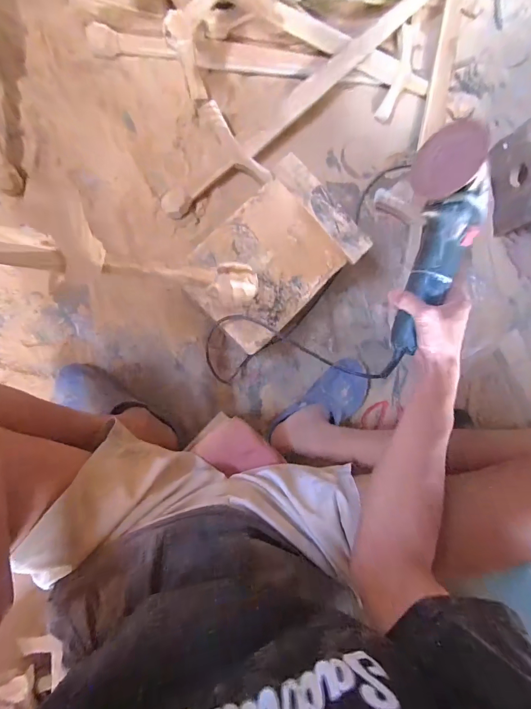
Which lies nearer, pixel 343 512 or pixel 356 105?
pixel 343 512

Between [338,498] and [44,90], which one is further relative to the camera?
[44,90]

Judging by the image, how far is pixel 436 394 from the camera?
1.463 feet

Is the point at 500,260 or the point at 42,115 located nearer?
the point at 42,115

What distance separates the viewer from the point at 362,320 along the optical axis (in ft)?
2.882

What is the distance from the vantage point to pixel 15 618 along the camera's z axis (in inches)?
26.09

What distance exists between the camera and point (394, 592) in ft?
1.166

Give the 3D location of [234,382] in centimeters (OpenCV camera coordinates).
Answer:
(-7.1, 6.5, 80.3)

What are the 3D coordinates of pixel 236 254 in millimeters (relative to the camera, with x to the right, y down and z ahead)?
(-55, -186, 644)

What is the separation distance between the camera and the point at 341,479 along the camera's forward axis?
0.537 m

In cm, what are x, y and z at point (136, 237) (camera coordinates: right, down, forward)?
(-29.3, -26.5, 78.7)

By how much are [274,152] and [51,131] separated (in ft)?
1.590

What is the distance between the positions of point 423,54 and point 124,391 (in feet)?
3.645

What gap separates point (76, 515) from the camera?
15.75 inches

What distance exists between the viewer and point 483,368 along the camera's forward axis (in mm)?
882

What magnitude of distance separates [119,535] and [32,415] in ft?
0.638

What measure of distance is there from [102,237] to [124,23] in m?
0.491

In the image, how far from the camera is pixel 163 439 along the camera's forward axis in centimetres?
68.4

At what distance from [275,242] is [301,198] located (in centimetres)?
9.4

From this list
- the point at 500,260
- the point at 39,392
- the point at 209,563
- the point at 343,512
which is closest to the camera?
the point at 209,563

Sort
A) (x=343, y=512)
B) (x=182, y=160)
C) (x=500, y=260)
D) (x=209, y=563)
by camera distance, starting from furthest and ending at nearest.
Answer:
(x=500, y=260) > (x=182, y=160) > (x=343, y=512) > (x=209, y=563)

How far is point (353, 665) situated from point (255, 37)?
1.135 m

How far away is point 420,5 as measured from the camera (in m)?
0.848
